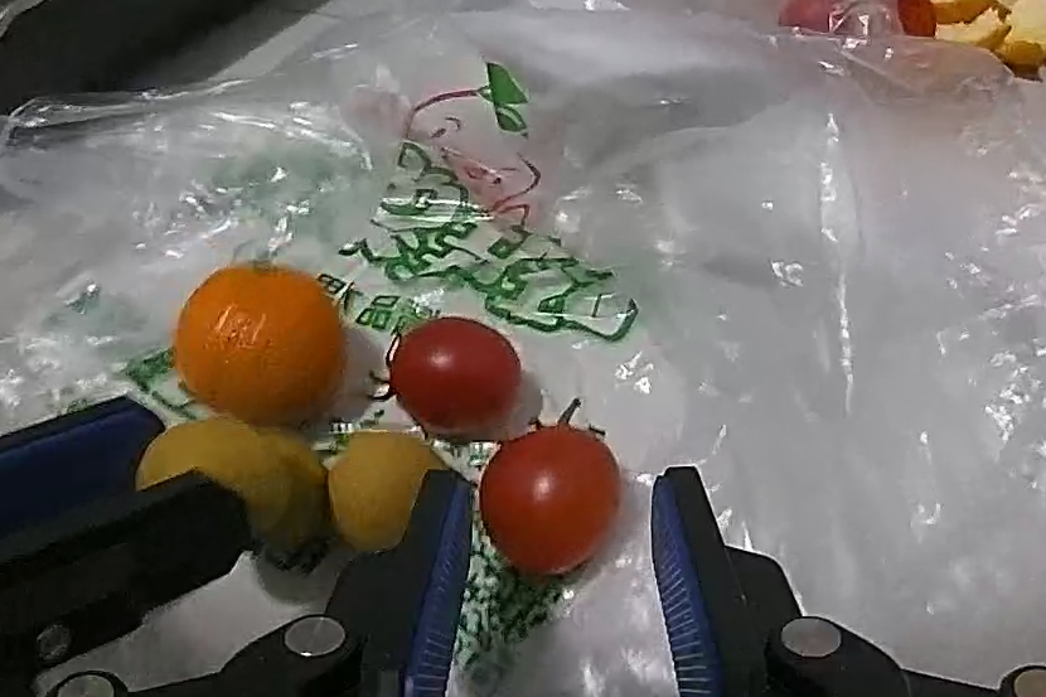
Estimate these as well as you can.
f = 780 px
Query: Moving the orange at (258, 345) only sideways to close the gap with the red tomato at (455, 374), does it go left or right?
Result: Right
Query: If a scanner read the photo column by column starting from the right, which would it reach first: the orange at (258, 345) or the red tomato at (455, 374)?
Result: The red tomato
